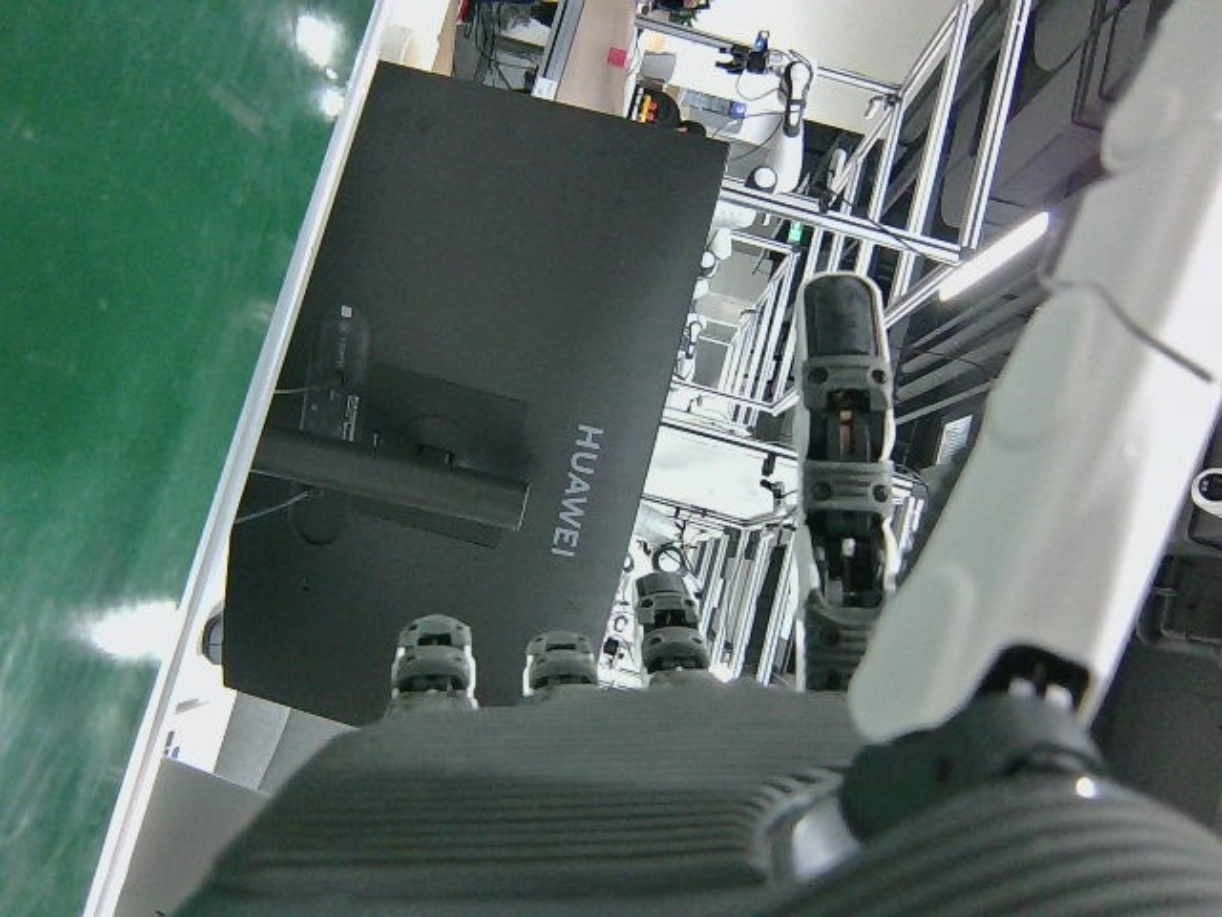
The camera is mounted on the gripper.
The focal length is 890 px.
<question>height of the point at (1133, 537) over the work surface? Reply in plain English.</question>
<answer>Its height is 13.7 centimeters.</answer>
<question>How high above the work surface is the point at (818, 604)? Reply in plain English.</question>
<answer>Its height is 14.5 centimeters.</answer>
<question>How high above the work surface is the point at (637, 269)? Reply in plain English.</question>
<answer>It's 10.7 centimeters up.</answer>
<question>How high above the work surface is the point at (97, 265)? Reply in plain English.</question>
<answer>Its height is 0.0 centimeters.</answer>
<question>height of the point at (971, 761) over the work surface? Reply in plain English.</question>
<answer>Its height is 12.8 centimeters.</answer>
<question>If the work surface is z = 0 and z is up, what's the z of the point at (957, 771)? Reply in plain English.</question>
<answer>Its height is 12.7 centimeters.</answer>
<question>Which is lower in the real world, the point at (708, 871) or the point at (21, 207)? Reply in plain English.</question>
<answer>It's the point at (21, 207).</answer>
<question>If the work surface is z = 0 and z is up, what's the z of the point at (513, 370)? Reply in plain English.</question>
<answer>It's 4.0 centimeters up.</answer>
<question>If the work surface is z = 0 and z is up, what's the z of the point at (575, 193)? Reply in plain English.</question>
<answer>It's 5.1 centimeters up.</answer>
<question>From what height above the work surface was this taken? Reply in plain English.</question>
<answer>It's 9.3 centimeters up.</answer>
